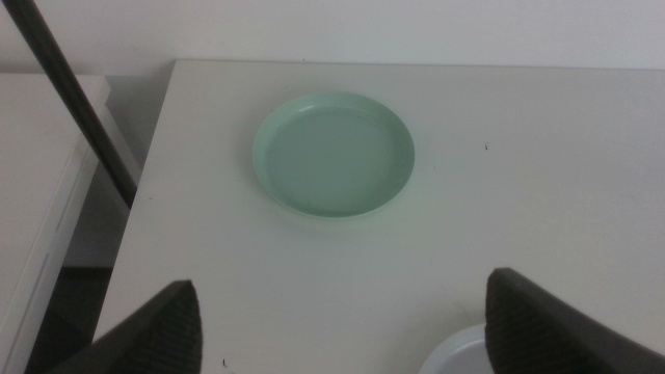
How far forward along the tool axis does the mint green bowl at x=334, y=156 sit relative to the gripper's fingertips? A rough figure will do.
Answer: 436 millimetres
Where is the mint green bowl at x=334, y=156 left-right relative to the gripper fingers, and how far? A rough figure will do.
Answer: Left by 1 millimetre
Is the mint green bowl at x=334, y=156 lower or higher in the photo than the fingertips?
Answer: Higher
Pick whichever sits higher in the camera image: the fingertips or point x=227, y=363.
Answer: The fingertips
